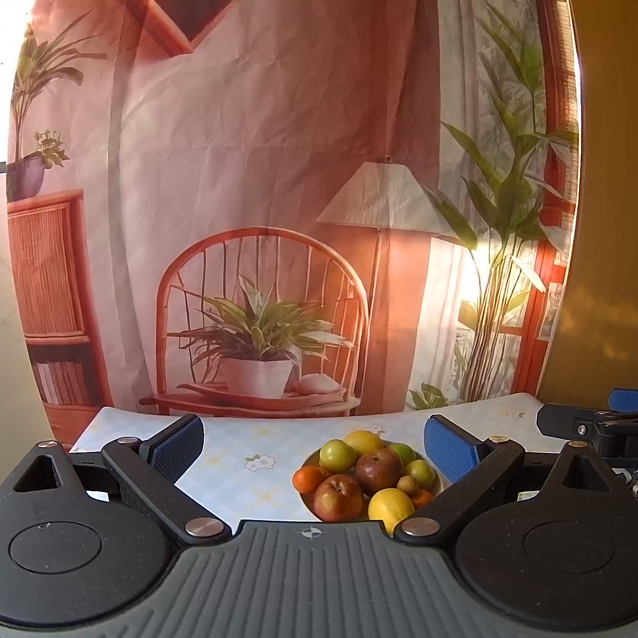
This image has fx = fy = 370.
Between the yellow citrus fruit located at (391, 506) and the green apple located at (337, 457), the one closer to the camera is the yellow citrus fruit.
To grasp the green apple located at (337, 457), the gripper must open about 48 millimeters.
